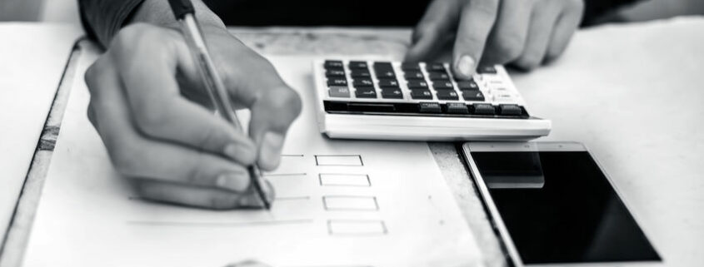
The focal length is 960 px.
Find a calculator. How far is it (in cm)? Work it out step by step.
Location: (420, 102)
Edge pixels: (317, 92), (550, 122)
Apparent size = √((550 − 317)² + (122 − 92)²) = 235 px
Physical size ≈ 12.1 cm
Distance from the camera = focal length × physical size ÷ apparent size = 960 × 12.1 ÷ 235 = 49.4 cm
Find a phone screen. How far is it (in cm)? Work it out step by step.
Location: (561, 208)
Edge pixels: (471, 153), (659, 259)
Apparent size = √((659 − 471)² + (259 − 153)²) = 216 px
Physical size ≈ 9.8 cm
Distance from the camera = focal length × physical size ÷ apparent size = 960 × 9.8 ÷ 216 = 43.6 cm
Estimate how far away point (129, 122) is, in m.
0.401
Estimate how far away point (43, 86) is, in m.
0.511
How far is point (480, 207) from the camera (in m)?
0.435
